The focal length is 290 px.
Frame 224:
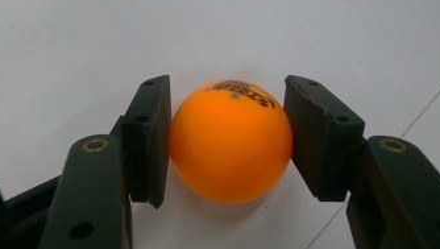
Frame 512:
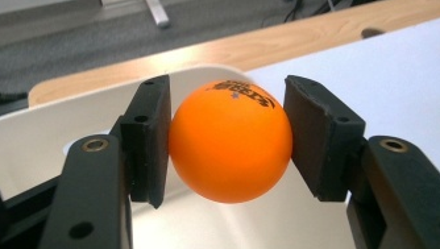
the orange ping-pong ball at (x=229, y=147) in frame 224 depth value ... 79 mm.
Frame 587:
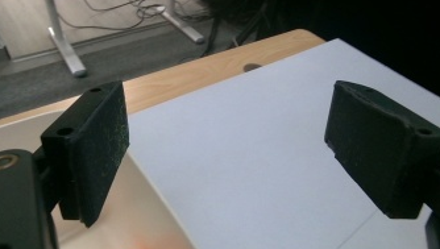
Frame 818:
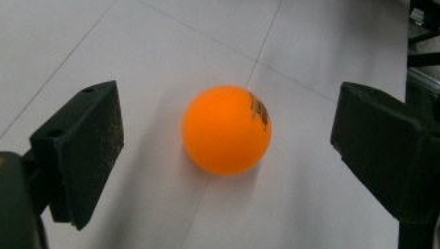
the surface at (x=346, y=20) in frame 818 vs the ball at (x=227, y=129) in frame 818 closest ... The ball at (x=227, y=129) in frame 818.
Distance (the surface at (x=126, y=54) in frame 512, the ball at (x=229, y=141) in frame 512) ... 1422 mm.
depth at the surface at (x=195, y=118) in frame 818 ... 118 mm.
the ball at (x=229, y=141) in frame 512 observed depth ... 93 mm.
